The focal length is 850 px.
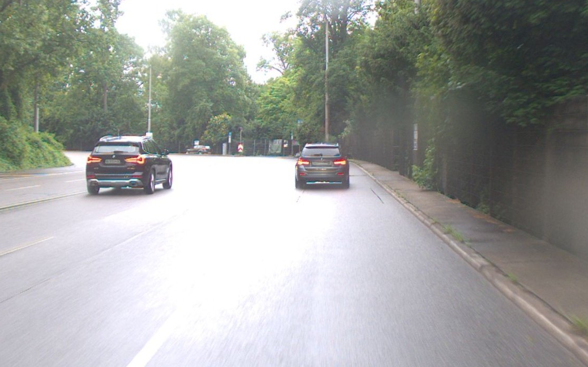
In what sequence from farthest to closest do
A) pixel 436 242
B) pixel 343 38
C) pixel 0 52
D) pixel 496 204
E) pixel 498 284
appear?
pixel 343 38, pixel 0 52, pixel 496 204, pixel 436 242, pixel 498 284

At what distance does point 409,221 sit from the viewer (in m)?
16.0

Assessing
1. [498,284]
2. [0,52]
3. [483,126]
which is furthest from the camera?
[0,52]

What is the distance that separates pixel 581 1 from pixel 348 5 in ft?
217

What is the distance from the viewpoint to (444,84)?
16.2m

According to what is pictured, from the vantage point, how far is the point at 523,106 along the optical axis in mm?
11716

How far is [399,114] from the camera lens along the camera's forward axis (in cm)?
3221

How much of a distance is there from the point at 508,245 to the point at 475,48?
2.78 meters

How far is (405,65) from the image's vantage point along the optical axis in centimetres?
3107

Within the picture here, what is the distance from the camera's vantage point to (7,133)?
52616mm

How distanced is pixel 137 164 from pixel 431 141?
8298mm

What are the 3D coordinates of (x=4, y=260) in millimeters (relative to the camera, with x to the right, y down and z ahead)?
(-3687, 927, 11192)

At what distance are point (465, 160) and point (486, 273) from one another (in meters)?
9.23

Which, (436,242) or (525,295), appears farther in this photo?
(436,242)

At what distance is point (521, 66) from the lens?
479 inches

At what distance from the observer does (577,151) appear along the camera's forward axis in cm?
1191

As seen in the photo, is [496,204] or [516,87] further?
[496,204]

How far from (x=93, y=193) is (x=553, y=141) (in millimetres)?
16188

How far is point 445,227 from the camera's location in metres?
13.7

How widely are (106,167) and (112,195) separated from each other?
783 mm

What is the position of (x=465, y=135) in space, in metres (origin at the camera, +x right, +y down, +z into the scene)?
(3.58, -0.94, 17.55)

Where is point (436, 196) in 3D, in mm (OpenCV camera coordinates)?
(3601, 310, 21333)

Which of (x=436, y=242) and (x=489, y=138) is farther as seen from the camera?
(x=489, y=138)
